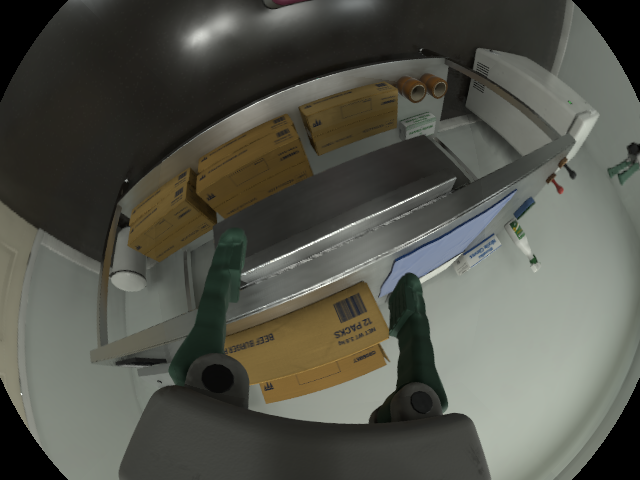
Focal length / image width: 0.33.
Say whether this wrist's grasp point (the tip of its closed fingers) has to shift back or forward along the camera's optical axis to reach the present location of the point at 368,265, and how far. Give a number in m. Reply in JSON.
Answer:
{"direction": "forward", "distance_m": 0.139}

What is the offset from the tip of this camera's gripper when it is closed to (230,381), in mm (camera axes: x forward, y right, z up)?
(-90, -26, -19)

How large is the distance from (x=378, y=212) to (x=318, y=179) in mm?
140

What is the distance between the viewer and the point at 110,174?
663 millimetres

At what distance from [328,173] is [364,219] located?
0.14 m

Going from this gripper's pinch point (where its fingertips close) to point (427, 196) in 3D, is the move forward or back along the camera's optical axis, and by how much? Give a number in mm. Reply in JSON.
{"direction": "forward", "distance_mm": 147}

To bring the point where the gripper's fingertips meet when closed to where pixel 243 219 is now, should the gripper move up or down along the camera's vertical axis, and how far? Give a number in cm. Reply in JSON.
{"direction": "up", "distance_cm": 5.6}

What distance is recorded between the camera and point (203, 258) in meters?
1.16

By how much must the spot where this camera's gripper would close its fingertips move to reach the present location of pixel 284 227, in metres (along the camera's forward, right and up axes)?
(0.198, -0.059, 0.039)

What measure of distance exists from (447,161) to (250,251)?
38.7 cm

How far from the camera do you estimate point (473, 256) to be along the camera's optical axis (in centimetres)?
66.2

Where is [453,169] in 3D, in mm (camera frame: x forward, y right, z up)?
(312, 242, 128)

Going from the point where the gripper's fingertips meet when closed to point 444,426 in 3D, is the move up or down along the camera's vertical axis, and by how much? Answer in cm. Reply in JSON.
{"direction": "down", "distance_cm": 2.9}

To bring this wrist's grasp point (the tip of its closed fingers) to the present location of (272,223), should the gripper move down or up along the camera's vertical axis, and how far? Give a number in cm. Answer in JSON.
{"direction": "up", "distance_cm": 4.7}

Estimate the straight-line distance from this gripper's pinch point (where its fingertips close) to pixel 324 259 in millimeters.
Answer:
154

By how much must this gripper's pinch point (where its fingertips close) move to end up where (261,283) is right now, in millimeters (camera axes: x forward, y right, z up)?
(159, -87, -44)

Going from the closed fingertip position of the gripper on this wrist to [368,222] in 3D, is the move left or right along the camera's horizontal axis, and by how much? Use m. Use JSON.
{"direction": "right", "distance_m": 0.064}

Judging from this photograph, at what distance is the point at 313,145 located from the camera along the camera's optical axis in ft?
2.65

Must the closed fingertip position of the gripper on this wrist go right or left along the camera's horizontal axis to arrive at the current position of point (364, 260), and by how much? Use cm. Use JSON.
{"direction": "right", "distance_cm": 5.8}

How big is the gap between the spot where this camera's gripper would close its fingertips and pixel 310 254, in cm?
16.3
